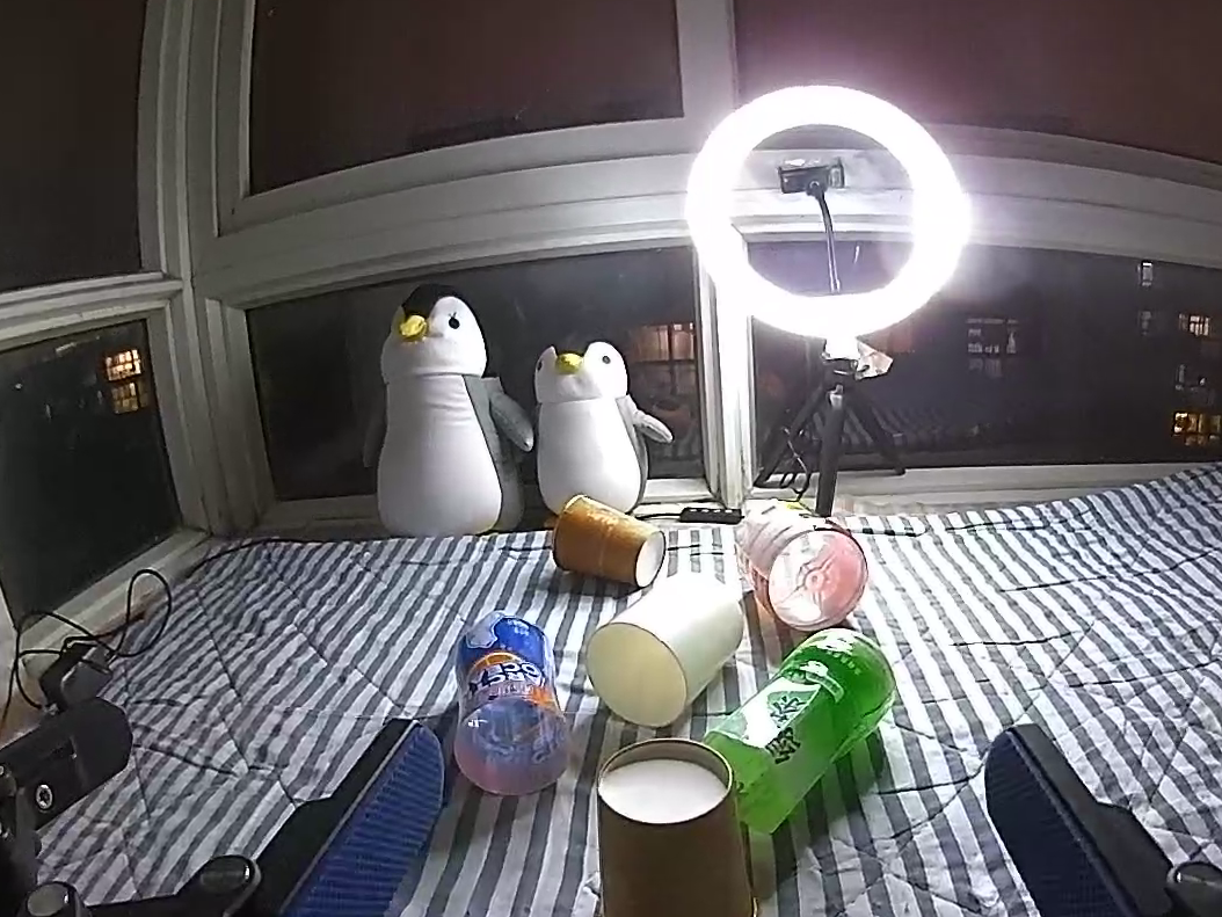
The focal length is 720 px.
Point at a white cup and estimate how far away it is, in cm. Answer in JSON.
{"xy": [663, 654], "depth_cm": 42.6}
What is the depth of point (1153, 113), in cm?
71.0
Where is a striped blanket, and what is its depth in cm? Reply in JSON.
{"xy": [1113, 628], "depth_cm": 50.5}
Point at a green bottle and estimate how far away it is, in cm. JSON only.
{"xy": [806, 723], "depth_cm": 35.6}
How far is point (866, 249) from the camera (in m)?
0.765
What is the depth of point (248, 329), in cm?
85.0
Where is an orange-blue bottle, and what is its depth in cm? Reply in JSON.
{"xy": [507, 704], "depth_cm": 37.2}
